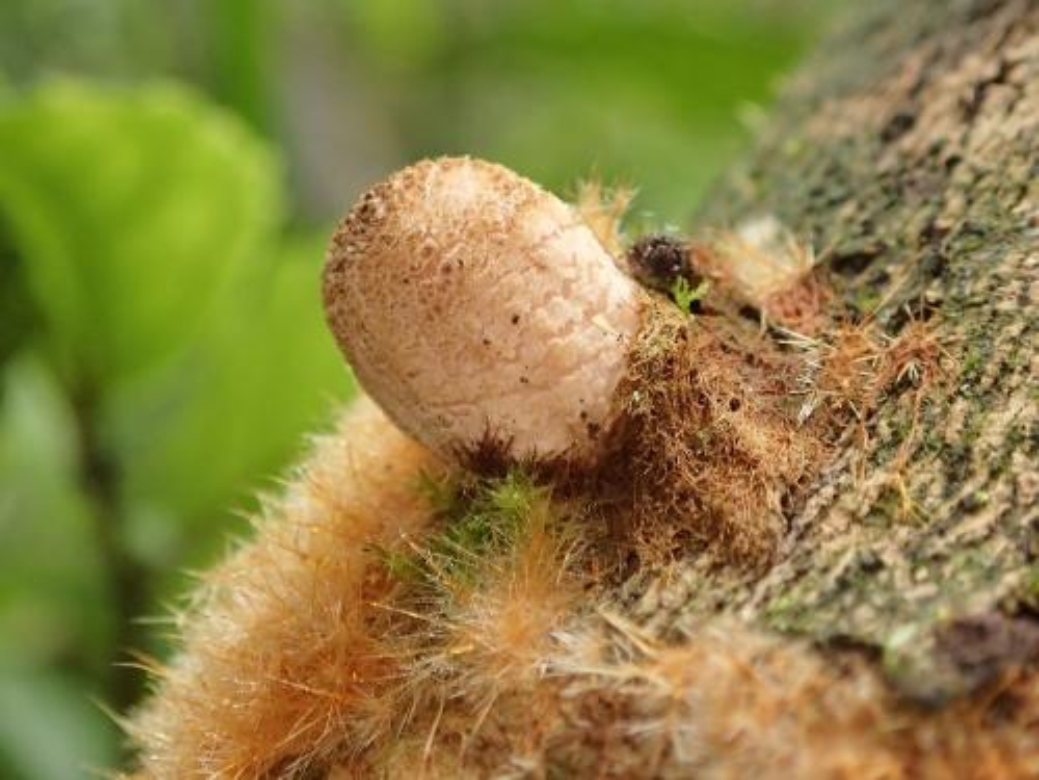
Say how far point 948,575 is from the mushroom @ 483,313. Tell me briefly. The actual distance between point 948,575 and the mushroom @ 483,313 is close to 22 millimeters.
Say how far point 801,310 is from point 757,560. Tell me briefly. The actual distance between point 801,310 and point 757,560 is close to 17 millimeters.
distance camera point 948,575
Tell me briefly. The camera is separated from point 948,575 by 76 millimeters.
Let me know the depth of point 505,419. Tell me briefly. The range from the camera to point 505,419 is 85 millimeters.
